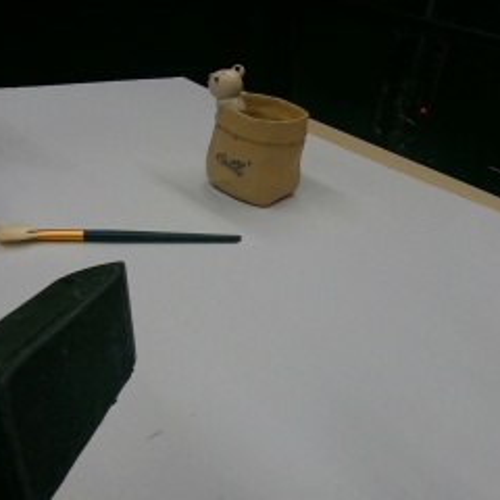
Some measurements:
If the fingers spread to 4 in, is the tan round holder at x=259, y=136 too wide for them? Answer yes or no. no
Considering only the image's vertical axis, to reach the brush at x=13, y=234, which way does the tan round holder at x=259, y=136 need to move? down
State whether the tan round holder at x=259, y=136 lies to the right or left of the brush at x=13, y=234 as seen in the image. right
